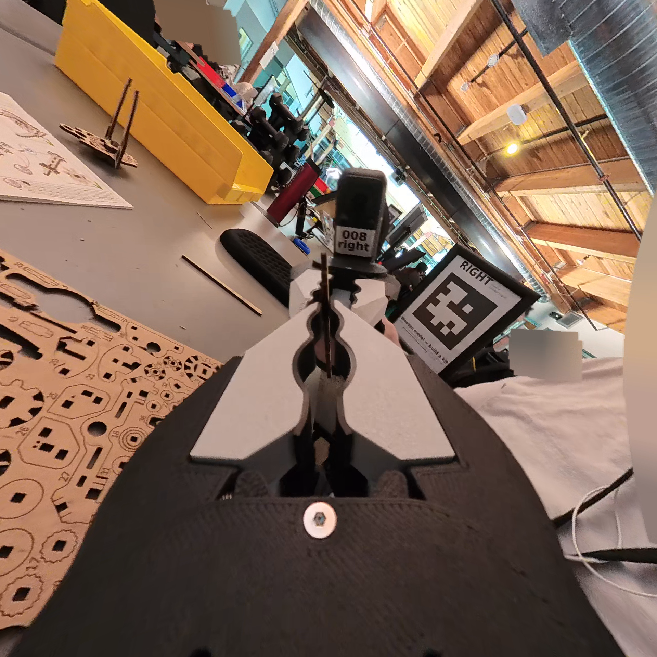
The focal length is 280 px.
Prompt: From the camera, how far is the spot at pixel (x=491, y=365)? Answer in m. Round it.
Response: 1.63 m

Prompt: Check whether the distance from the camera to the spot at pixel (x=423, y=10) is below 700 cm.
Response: yes

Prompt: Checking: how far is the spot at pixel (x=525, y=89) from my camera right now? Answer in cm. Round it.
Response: 358 cm

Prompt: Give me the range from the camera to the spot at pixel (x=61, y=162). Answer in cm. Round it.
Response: 25 cm

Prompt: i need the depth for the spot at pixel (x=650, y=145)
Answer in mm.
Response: 1922 mm

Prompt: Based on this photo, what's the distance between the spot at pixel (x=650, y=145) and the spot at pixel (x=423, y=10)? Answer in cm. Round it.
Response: 387 cm

